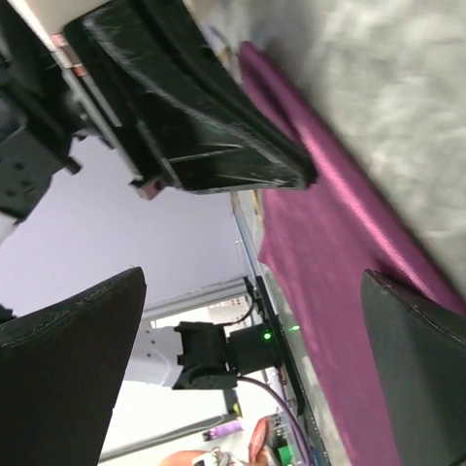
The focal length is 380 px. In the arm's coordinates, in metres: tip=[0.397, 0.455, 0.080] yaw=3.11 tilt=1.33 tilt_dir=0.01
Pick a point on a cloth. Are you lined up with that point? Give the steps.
Cloth: pixel (333, 230)
Where the gripper would land if lowered vertically: (372, 252)
Error right in the image ≈ -0.038 m
Error up in the image ≈ -0.035 m, ignoring height (the point only appears above the landing spot because of the viewpoint)
Image right, in the arm's axes = (cos(yaw), sin(yaw)) = (cos(3.11), sin(3.11)) = (-1.000, 0.032)
Image up, in the arm's axes = (-sin(yaw), cos(yaw)) = (-0.032, -1.000)
Move = error right · image right + error up · image up = -0.038 · (-1.000, 0.032) + (-0.035) · (-0.032, -1.000) = (0.039, 0.034) m
Target = tip + move = (0.397, 0.455) + (0.039, 0.034) = (0.436, 0.489) m
Distance to move = √(0.039² + 0.034²) = 0.052 m
Lined up (within 0.02 m)? 0.052 ≥ 0.02, so no
